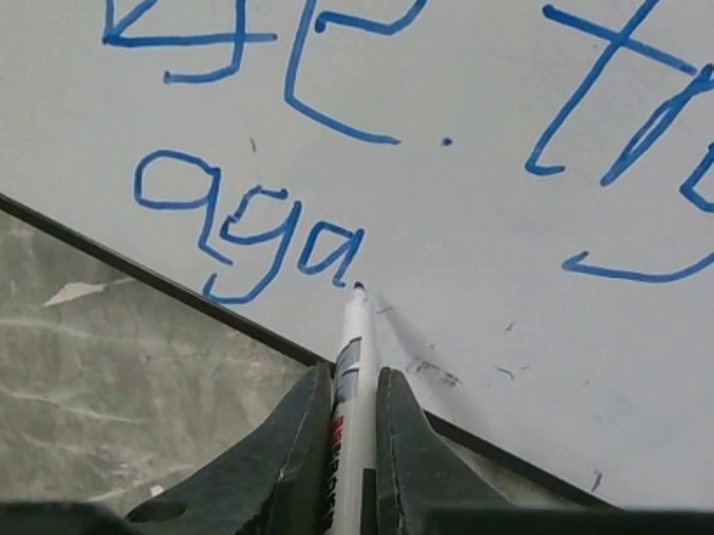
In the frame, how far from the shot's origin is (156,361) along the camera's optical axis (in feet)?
0.870

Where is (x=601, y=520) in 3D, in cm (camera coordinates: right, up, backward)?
(1.2, -1.3, -3.3)

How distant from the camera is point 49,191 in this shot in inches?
8.73

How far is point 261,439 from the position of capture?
0.104 metres

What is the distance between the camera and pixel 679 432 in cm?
19.9

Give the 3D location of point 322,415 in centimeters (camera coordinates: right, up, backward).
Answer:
(-0.6, -2.7, -12.4)

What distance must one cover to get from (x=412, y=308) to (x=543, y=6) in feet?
0.295

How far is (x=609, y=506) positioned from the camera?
0.217 meters

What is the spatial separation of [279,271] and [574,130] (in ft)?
0.313

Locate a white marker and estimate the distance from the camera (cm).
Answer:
(350, 359), 15.5 cm

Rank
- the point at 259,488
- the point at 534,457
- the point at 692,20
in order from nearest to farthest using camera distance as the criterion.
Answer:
the point at 259,488, the point at 692,20, the point at 534,457

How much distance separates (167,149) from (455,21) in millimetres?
91

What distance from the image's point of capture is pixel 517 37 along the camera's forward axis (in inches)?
6.71

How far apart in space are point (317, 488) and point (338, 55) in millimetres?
117

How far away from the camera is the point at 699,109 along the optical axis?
166 mm

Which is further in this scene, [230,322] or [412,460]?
[230,322]

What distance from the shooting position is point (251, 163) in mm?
201

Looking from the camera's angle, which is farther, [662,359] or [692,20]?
[662,359]
